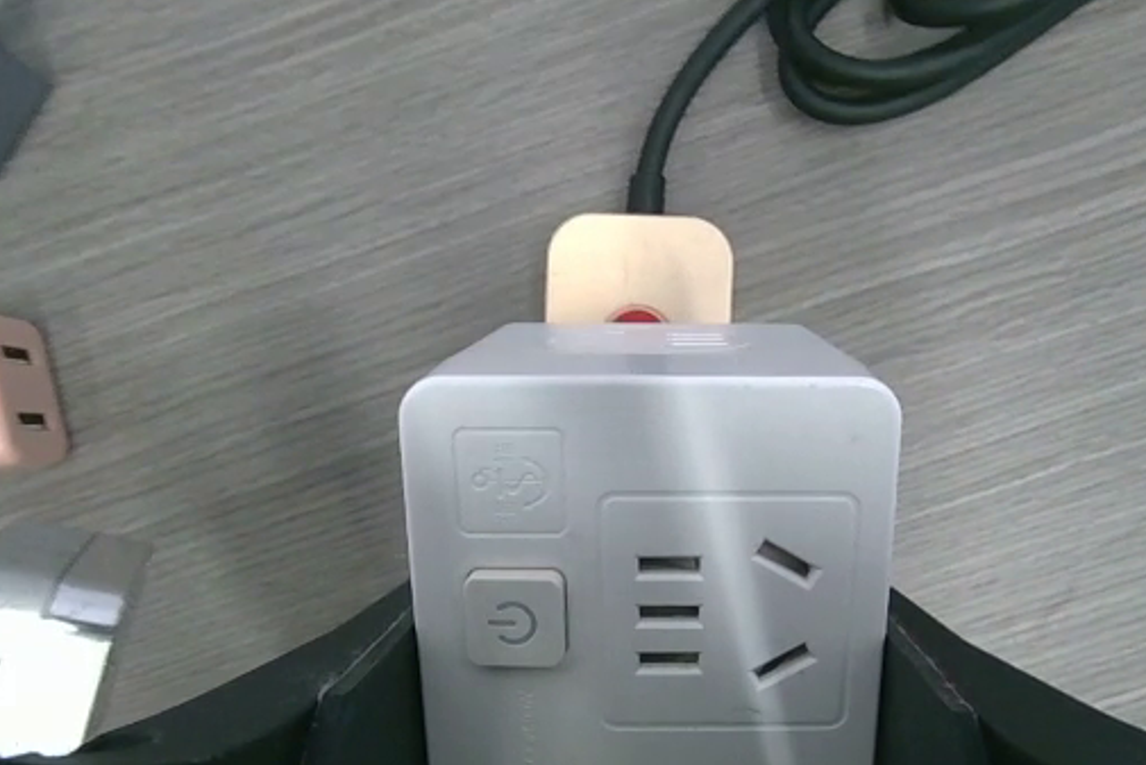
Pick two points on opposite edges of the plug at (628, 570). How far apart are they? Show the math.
Real size ≈ 5.8 cm
Endpoints: (411, 570), (888, 570)
Size in pixels = 888 − 411 = 477 px
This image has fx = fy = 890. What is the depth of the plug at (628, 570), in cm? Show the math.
Distance = focal length × real size / size in pixels = 890 × 5.8 / 477 = 10.8 cm
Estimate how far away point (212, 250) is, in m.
0.245
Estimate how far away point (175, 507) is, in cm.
24.9
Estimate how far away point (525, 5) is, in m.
0.241
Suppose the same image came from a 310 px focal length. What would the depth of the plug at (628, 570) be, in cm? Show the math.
Distance = focal length × real size / size in pixels = 310 × 5.8 / 477 = 3.8 cm
